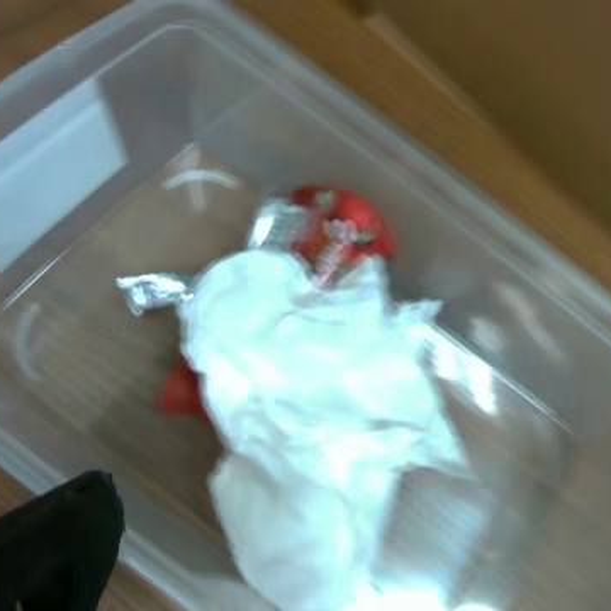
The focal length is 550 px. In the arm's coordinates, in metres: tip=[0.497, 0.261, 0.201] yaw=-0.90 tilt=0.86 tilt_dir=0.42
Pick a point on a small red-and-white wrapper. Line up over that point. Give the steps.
Small red-and-white wrapper: at (333, 229)
Going straight down, the gripper lands at: (279, 509)
Offset right in the picture ≈ 0.014 m
Offset up in the picture ≈ 0.129 m
Picture right, in the arm's axes = (cos(yaw), sin(yaw)) = (cos(-0.90), sin(-0.90)) = (0.622, -0.783)
Picture up, in the arm's axes = (-sin(yaw), cos(yaw)) = (0.783, 0.622)
Move = offset right · picture right + offset up · picture up = 0.014 · (0.622, -0.783) + 0.129 · (0.783, 0.622) = (0.110, 0.069) m
Target = tip + move = (0.497, 0.261) + (0.110, 0.069) = (0.607, 0.330) m
Length of the move = √(0.110² + 0.069²) = 0.130 m
Lined up before moving (within 0.02 m)? 0.130 ≥ 0.02, so no
